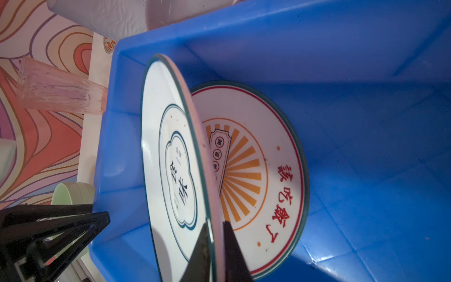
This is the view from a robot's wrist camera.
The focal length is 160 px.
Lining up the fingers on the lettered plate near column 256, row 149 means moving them 1.6 in right and 0.3 in up.
